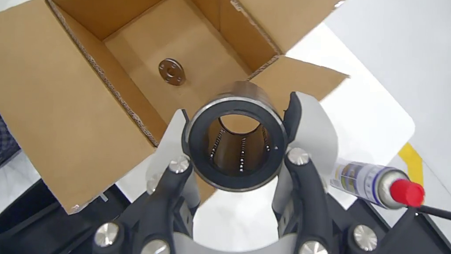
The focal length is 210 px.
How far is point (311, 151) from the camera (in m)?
0.093
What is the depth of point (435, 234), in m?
0.645
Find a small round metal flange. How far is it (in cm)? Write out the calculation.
Location: (172, 72)
Endpoints: (161, 61), (183, 83)
Apparent size = sqrt((183 - 161)**2 + (83 - 61)**2) = 31 px
Physical size ~ 6.2 cm
Distance = focal length * physical size / apparent size = 210 * 6.2 / 31 = 42.0 cm
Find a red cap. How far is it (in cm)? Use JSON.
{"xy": [408, 193], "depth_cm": 27.1}
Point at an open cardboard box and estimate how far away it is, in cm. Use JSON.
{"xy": [18, 65], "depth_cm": 26.5}
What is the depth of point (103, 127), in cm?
27.6
